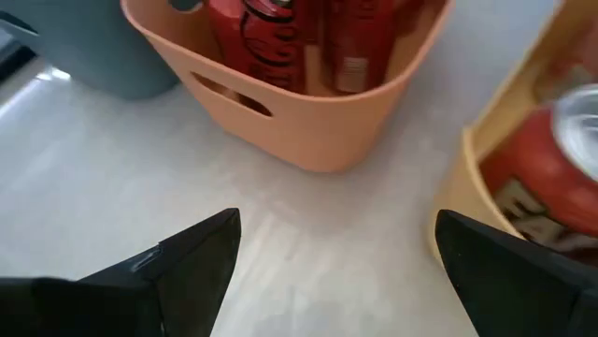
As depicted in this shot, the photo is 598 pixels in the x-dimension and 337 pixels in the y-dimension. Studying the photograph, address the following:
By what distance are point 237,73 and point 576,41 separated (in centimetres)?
25.9

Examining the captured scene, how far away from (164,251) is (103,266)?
209 millimetres

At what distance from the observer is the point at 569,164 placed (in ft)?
0.392

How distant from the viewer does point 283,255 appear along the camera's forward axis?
0.757 feet

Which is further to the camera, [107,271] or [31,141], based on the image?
[31,141]

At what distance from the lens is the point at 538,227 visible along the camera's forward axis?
137mm

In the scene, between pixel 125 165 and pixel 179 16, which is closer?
pixel 179 16

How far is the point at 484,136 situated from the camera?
26.0cm

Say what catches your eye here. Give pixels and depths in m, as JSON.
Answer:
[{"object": "orange bin", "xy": [307, 104], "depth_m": 0.145}]

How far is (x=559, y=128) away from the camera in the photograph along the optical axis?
12.4cm

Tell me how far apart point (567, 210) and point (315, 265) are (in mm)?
153

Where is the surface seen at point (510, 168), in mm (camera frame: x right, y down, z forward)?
(98, -1, 141)

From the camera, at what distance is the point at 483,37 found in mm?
315

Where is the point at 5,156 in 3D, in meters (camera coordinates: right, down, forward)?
(-0.281, -0.014, 0.284)

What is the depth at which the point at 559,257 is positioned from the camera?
6.9 cm

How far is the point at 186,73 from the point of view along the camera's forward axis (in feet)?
0.629

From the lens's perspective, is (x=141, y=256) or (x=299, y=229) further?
(x=299, y=229)

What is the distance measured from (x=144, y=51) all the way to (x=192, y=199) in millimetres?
130
